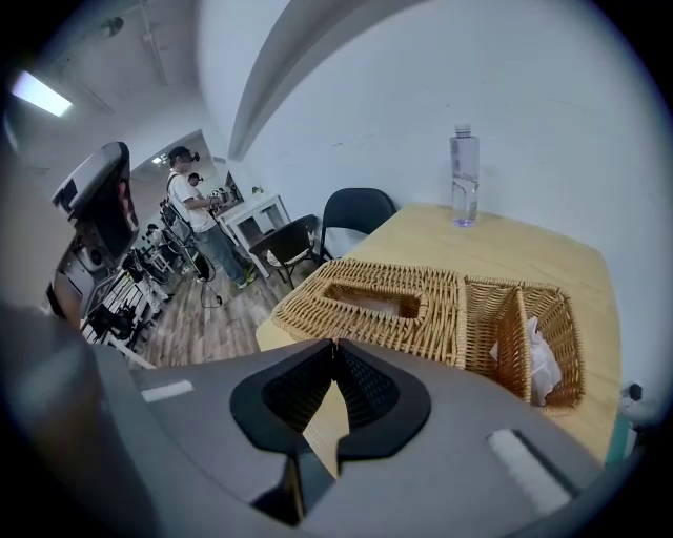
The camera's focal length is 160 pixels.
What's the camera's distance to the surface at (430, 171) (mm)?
About 392mm

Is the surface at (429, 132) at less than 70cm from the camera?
Yes

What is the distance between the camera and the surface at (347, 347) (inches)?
About 3.7in

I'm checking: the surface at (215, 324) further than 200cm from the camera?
No

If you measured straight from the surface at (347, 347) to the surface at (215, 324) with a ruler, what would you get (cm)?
About 186.6cm

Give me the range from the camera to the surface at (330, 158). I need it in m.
About 0.660m

